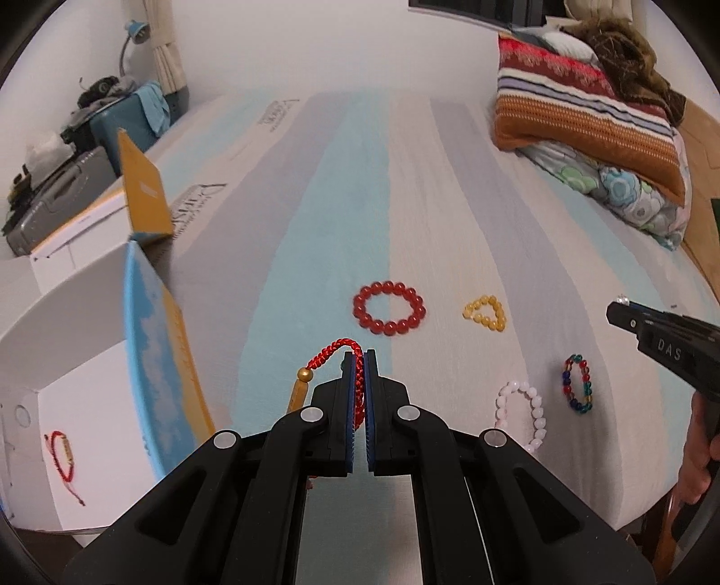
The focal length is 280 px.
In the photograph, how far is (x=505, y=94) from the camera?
21.83 inches

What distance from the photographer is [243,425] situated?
8.44 inches

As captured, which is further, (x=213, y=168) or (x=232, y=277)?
(x=213, y=168)

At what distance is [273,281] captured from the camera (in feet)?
1.04

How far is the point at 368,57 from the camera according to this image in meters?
0.76

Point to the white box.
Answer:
(68, 342)

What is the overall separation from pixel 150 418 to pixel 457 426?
239 mm

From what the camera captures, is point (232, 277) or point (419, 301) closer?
point (419, 301)

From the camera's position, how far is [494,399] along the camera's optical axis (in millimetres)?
233

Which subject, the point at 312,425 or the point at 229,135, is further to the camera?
the point at 229,135

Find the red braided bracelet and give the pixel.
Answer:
[323,356]

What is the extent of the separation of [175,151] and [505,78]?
3.335 ft

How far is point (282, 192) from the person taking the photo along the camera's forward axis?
0.45m

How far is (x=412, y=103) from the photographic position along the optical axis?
80.0 cm

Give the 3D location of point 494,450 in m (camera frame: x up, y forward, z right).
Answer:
(-0.042, 0.060, 0.037)

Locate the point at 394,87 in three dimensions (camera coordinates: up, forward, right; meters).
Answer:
(0.814, 0.848, 0.142)

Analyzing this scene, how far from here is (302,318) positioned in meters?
0.29

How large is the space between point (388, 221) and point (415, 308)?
6.56 inches

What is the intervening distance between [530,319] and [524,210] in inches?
11.15
